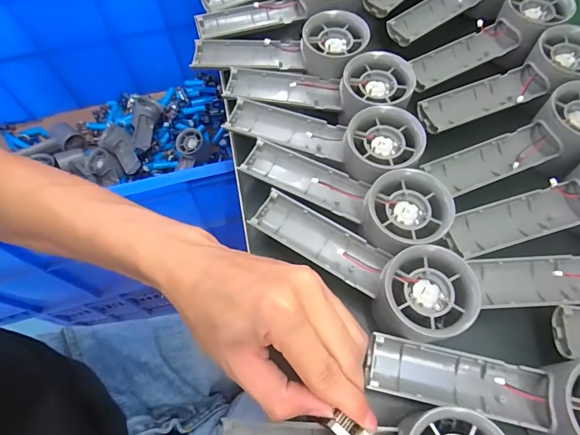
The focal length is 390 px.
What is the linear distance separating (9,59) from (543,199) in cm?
89.1

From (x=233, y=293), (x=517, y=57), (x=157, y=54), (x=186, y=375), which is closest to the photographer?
(x=233, y=293)

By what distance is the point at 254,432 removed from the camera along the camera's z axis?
236 millimetres

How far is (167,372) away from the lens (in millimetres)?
393

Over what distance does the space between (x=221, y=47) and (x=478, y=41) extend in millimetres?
243

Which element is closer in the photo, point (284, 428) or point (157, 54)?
point (284, 428)

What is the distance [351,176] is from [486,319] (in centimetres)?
15.4

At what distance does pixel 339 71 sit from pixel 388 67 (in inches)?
1.64

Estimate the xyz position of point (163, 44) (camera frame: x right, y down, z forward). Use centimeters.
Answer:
(-26.0, -35.4, 79.7)

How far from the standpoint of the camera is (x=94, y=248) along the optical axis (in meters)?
0.262

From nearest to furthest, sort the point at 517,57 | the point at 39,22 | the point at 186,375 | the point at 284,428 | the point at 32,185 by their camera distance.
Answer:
1. the point at 284,428
2. the point at 32,185
3. the point at 517,57
4. the point at 186,375
5. the point at 39,22

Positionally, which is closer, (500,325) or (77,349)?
(500,325)

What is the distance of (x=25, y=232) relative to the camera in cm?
29.0

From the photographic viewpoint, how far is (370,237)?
28.1 cm

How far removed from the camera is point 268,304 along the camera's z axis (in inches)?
7.54

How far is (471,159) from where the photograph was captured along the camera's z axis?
1.035ft

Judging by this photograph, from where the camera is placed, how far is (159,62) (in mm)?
825

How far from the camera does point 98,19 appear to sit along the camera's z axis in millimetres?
715

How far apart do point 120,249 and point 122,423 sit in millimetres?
191

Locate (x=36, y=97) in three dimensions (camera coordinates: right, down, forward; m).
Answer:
(-0.526, -0.250, 0.808)

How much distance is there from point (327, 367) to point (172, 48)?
2.590ft

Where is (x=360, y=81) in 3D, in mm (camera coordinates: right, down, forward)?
(59, -114, 326)

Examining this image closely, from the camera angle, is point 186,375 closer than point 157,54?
Yes
